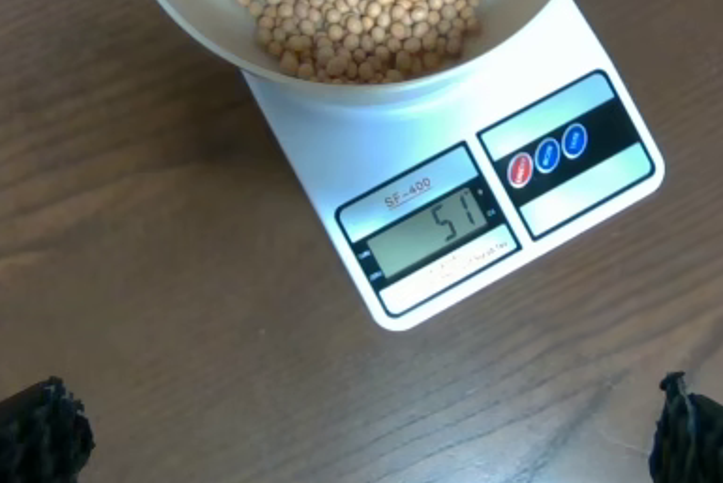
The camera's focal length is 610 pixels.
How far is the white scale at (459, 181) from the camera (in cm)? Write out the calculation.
Real size ~ 15.1 cm
Opposite edges: (316, 208), (606, 53)
Size in pixels = sqrt((606 - 316)**2 + (208 - 53)**2) = 329 px
Depth = focal length * real size / size in pixels = 610 * 15.1 / 329 = 28.0 cm
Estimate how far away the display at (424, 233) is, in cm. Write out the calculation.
Real size ~ 5.1 cm
Opposite edges: (376, 258), (478, 206)
Size in pixels = sqrt((478 - 376)**2 + (258 - 206)**2) = 114 px
Depth = focal length * real size / size in pixels = 610 * 5.1 / 114 = 27.3 cm
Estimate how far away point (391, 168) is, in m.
0.272
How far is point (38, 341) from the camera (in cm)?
28.1
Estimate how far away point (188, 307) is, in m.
0.283
